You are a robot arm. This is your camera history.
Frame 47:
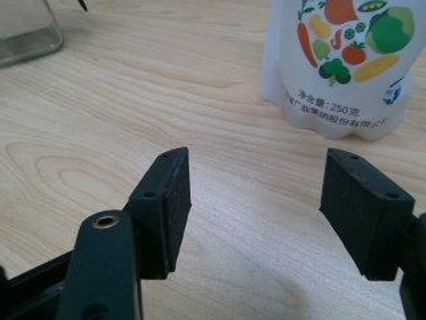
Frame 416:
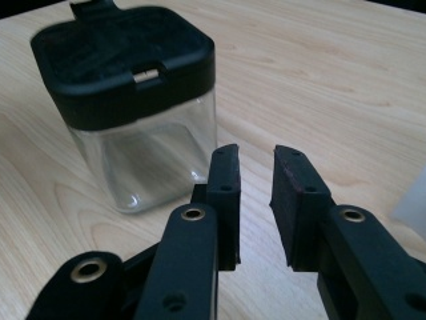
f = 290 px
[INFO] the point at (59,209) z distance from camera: 18.0 centimetres.
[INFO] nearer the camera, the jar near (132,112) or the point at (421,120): The jar near (132,112).
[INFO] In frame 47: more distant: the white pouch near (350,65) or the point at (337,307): The white pouch near (350,65).
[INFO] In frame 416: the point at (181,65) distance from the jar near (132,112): 3.0 centimetres.
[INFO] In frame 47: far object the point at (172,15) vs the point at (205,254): The point at (172,15).
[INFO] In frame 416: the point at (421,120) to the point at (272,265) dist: 17.5 centimetres.
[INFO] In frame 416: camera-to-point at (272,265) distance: 14.7 centimetres.
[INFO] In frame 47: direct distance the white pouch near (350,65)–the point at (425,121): 9.0 centimetres.
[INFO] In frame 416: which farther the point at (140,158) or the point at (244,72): The point at (244,72).
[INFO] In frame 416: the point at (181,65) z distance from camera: 12.7 centimetres.
